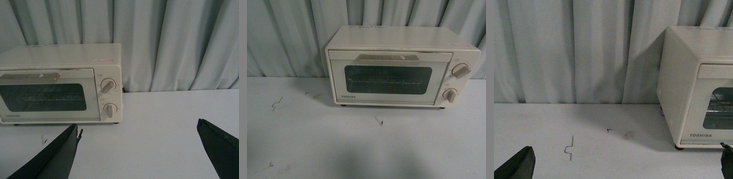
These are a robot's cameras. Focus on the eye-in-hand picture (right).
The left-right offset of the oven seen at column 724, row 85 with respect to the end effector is 0.183 m to the right.
